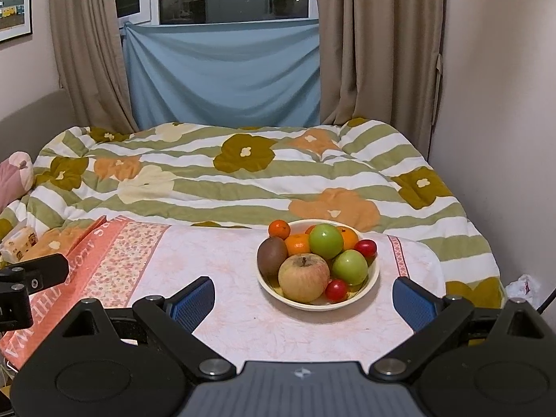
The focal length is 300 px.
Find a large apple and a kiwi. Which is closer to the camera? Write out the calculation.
Large apple: at (304, 278), depth: about 39.7 cm
Kiwi: at (272, 256), depth: about 44.2 cm
Depths: 39.7 < 44.2
Closer: large apple
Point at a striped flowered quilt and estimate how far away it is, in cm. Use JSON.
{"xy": [237, 176], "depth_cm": 107.5}
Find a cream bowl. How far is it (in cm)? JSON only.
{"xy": [371, 284], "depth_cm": 42.3}
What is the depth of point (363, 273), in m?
0.437
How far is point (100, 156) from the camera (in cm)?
113.0
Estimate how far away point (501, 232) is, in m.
0.946
